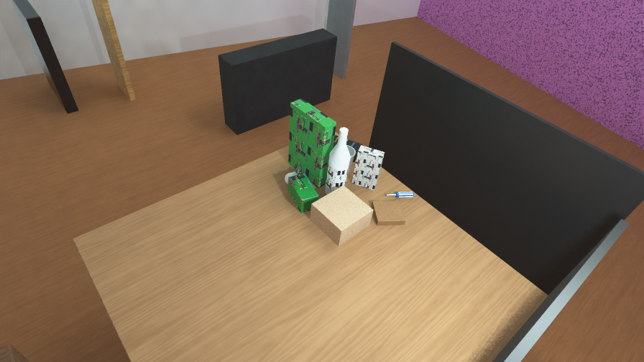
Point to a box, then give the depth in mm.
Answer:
(367, 167), 1492 mm

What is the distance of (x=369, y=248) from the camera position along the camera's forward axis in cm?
134.5

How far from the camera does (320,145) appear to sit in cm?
139.8

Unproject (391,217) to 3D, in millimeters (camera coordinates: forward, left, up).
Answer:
(1425, -256, -137)

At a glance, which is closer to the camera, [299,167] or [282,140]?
[299,167]

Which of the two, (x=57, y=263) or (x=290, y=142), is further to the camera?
(x=57, y=263)

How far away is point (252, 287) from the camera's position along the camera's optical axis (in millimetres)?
1198

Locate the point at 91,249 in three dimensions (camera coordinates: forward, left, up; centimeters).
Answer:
(124.5, 74.4, -22.2)

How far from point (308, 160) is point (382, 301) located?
59.5 centimetres

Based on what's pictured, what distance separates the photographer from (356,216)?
4.378 feet

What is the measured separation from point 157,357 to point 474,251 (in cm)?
107.0

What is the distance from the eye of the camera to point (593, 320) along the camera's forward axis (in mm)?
1963

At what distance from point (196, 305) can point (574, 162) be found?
53.61 inches

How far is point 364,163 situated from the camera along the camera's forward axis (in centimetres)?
148.3

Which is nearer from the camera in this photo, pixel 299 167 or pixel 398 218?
pixel 398 218

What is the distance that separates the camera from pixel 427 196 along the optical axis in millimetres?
2009

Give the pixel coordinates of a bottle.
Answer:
(338, 163)

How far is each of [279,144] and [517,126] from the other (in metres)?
1.658

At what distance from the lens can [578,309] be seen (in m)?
2.000
